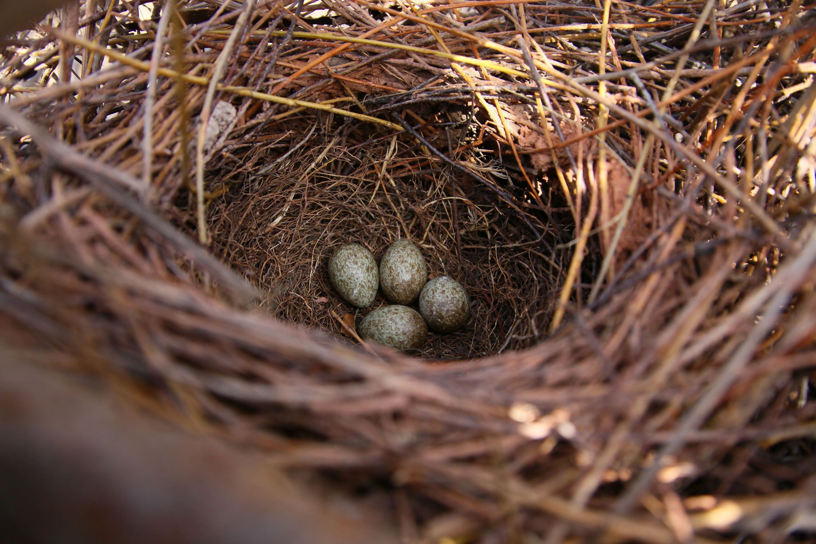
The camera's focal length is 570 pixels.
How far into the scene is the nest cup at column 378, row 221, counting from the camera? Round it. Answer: 30 cm
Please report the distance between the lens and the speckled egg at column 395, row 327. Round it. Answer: 27 cm
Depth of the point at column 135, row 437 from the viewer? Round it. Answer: 13 cm
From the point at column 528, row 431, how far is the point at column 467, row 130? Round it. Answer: 15 cm
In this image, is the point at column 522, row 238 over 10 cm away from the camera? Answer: yes
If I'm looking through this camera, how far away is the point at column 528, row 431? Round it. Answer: 15 cm
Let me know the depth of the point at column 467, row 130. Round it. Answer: 26 cm
